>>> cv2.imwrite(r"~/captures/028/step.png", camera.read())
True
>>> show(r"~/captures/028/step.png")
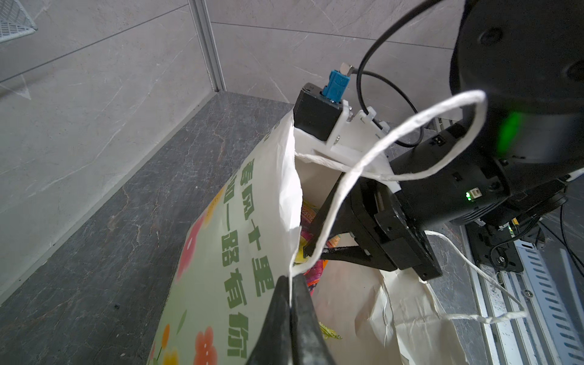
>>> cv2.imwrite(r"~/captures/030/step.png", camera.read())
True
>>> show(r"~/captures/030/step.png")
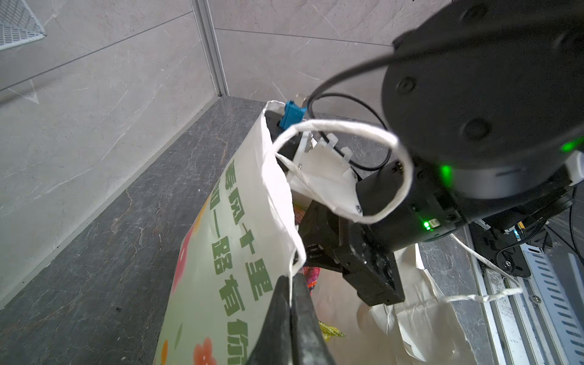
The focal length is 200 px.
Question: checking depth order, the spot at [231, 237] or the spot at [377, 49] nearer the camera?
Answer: the spot at [231, 237]

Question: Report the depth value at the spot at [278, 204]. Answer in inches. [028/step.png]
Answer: 3.9 inches

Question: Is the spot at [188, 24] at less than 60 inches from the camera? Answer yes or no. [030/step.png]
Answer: yes

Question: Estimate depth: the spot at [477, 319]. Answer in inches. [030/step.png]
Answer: 12.0 inches

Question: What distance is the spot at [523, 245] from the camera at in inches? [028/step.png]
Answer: 14.7 inches

